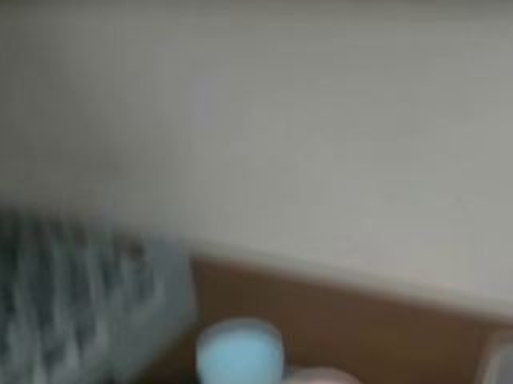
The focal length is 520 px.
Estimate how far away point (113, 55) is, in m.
0.747
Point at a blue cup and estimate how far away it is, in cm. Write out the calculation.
Location: (242, 343)
Edges: (201, 381), (280, 381)
Apparent span = 280 - 201 = 79 px
Real span ≈ 6.8 cm
Depth = focal length × real span / apparent span = 520 × 6.8 / 79 = 44.8 cm
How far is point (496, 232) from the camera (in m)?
0.664
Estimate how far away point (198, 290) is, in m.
0.747
